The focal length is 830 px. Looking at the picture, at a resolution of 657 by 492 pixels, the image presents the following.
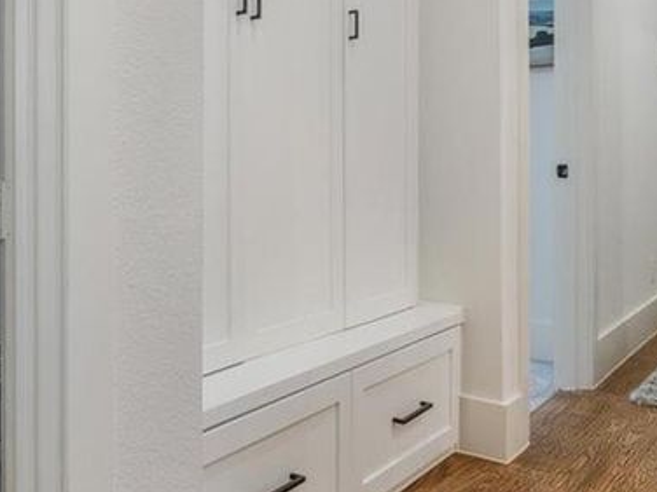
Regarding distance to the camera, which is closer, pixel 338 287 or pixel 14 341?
pixel 14 341

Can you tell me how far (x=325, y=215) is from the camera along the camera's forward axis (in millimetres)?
2209

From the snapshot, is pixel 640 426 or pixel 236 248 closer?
pixel 236 248

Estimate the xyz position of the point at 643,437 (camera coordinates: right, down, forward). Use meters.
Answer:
(0.99, 0.61, 3.05)

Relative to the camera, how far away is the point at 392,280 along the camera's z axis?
2570 mm

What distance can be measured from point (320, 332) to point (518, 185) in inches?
34.2

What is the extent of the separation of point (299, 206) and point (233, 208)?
279 millimetres

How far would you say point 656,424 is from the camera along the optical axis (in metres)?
3.19

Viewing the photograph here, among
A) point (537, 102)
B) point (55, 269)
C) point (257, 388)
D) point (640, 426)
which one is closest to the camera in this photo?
point (55, 269)

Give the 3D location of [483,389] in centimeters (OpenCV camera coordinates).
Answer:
(44, 42, 270)

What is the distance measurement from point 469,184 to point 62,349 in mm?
1687

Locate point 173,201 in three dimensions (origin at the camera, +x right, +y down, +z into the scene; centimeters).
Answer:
(-26, -7, 136)

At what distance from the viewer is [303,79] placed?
6.82 feet

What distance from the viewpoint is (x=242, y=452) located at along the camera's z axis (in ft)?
5.64

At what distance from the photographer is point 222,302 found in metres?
1.84

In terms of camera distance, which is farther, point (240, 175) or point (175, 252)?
point (240, 175)

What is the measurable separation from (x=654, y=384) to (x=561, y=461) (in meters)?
1.11

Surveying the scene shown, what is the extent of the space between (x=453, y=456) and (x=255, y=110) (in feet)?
4.39

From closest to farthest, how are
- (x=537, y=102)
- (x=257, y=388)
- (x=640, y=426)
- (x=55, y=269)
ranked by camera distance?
1. (x=55, y=269)
2. (x=257, y=388)
3. (x=640, y=426)
4. (x=537, y=102)

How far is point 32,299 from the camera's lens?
1177 millimetres

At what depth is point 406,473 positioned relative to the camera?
242cm

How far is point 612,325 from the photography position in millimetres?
3855

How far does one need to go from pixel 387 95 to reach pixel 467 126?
280 mm
